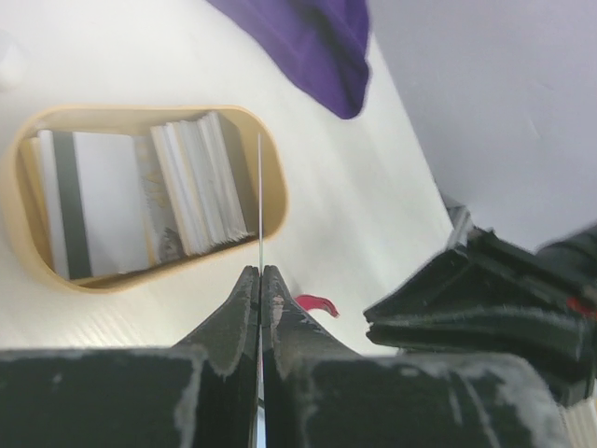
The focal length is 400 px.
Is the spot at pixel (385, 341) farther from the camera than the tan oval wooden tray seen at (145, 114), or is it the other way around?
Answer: spot at pixel (385, 341)
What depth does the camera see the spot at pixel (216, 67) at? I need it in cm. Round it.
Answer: 34
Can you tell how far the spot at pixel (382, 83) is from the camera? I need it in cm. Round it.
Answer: 57
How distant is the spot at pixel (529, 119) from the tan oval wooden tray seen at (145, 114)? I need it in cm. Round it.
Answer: 58
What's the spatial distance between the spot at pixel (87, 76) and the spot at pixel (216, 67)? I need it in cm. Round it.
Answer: 12
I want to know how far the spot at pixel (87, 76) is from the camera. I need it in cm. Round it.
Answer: 25
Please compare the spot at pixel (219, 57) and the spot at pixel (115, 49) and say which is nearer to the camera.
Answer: spot at pixel (115, 49)
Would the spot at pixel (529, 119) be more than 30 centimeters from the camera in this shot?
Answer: Yes.
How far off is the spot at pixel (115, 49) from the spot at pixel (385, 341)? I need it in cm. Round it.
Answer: 28
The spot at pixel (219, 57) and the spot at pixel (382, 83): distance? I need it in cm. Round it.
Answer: 30
